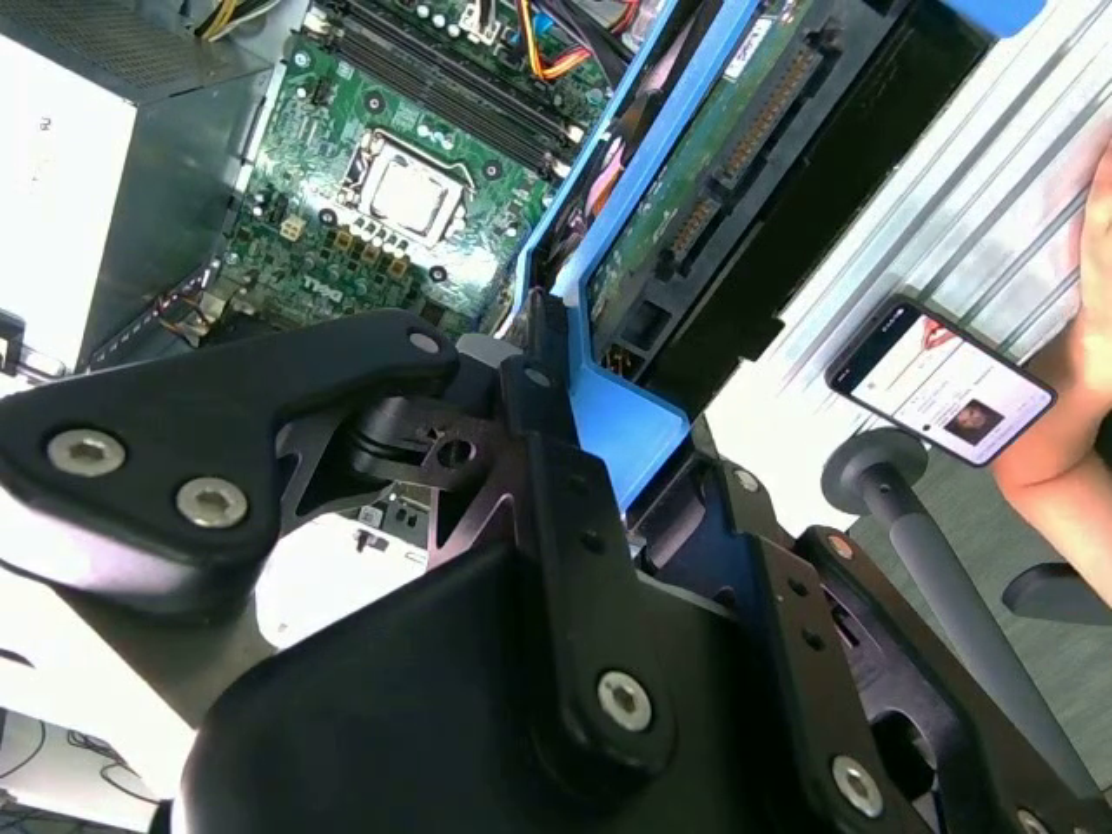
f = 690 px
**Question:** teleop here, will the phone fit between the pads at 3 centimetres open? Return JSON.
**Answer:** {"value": false}

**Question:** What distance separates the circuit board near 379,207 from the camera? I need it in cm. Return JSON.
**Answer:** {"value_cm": 41}

